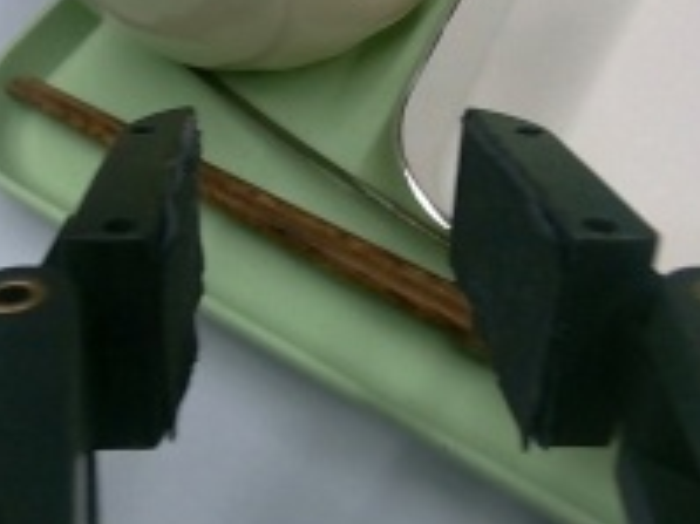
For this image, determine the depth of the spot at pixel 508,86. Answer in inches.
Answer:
7.3 inches.
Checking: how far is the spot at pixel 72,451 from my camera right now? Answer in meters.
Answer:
0.057 meters.
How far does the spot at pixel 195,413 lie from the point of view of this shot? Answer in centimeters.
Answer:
15.8 centimeters.
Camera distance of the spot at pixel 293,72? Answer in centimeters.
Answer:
19.5 centimeters.
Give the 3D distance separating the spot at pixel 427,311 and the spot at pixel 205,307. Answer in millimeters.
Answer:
46 millimeters.
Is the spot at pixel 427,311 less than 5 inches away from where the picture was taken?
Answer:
No.
